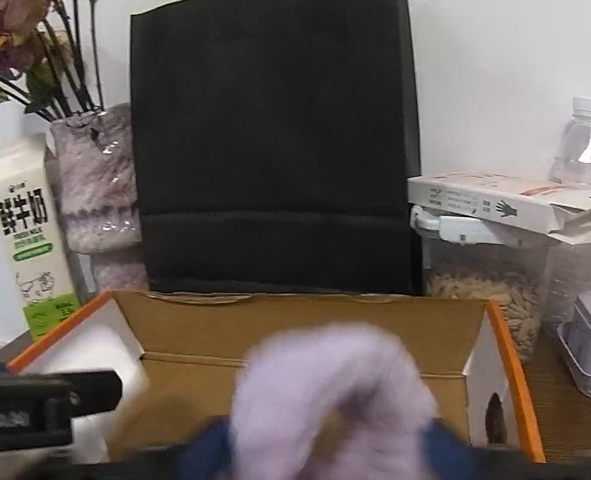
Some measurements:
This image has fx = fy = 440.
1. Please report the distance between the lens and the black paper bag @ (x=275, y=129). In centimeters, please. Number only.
34.2
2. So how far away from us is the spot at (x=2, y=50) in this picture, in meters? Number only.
0.313
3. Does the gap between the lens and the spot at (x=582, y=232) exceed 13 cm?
yes
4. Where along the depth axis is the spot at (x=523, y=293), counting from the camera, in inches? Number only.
12.3
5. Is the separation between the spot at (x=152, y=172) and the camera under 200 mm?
no
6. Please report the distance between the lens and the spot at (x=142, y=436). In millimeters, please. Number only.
288
